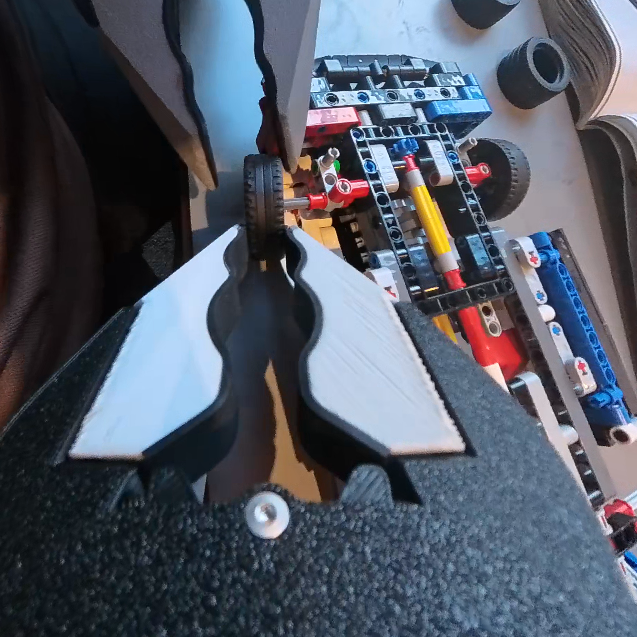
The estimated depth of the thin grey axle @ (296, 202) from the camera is 15 centimetres.
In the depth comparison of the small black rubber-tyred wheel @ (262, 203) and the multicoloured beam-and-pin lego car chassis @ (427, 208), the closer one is the small black rubber-tyred wheel.
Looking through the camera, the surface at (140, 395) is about 7 centimetres away.
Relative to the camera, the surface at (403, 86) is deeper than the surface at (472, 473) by 11 centimetres.
